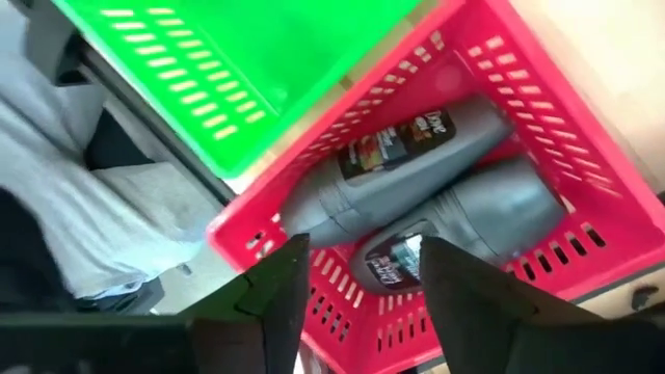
### Tell me the distance from the viewpoint to the label seen at (384, 150).
~14.4 cm

### How far is the green tray seen at (232, 62) from me, looking through this camera?
~18.3 cm

